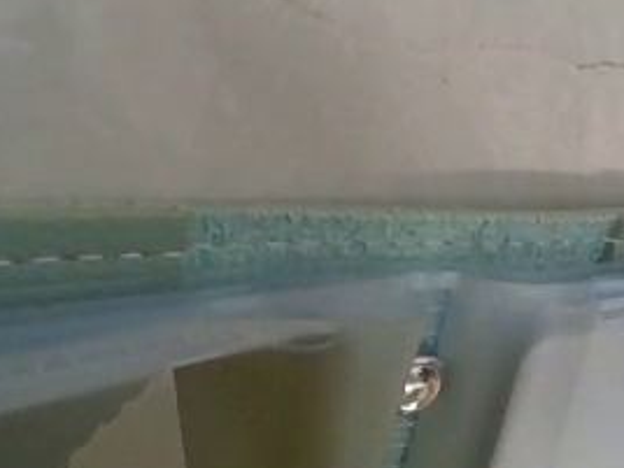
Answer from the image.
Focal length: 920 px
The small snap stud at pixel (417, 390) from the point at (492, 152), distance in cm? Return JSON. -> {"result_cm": 2.2}
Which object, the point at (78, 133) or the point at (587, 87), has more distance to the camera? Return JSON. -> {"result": "point at (587, 87)"}
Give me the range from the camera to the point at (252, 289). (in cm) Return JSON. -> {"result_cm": 7.1}
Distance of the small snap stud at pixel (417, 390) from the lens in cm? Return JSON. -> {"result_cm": 8.2}
